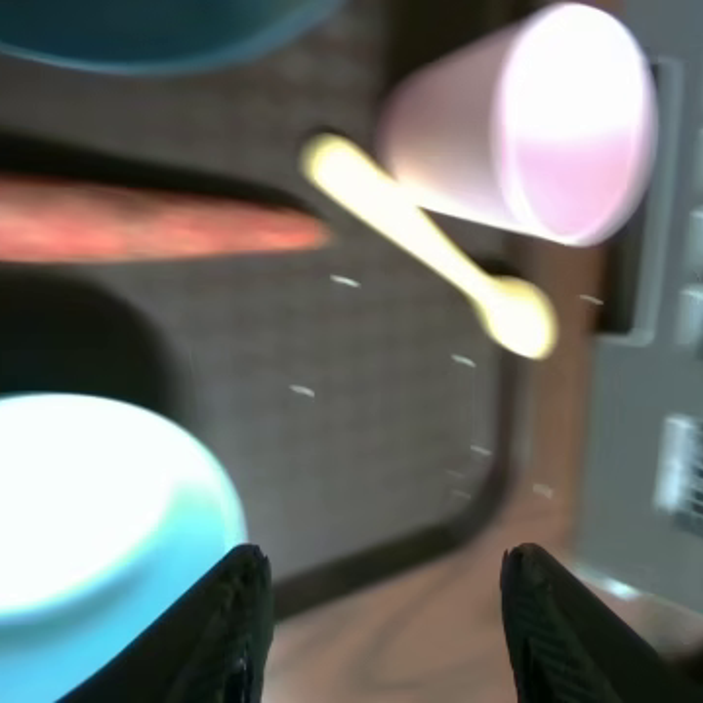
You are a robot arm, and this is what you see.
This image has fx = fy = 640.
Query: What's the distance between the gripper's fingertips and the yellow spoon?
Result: 8.9 inches
